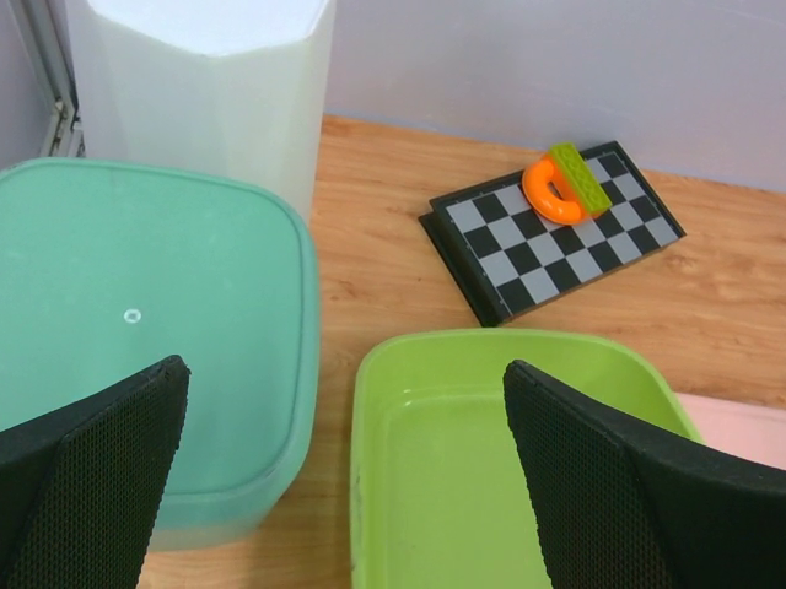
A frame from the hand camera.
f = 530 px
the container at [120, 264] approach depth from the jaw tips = 9 cm
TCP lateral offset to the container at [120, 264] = Left by 11 cm
